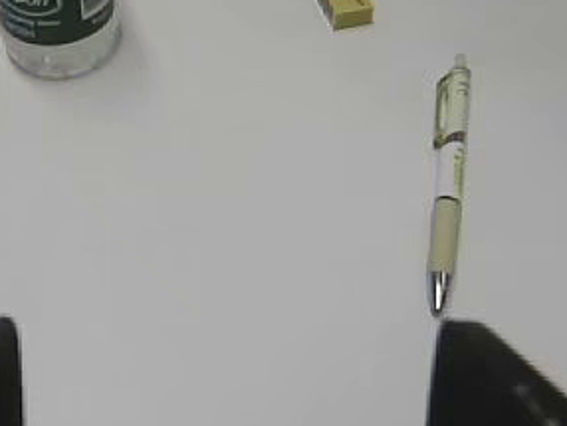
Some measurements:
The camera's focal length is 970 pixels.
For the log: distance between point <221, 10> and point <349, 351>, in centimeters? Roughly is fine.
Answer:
About 20 cm
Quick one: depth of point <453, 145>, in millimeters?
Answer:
About 448 mm
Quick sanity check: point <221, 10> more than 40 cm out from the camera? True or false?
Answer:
True
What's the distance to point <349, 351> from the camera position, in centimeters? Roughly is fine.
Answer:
About 39 cm
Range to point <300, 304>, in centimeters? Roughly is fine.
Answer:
About 40 cm
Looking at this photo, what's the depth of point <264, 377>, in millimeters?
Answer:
About 380 mm
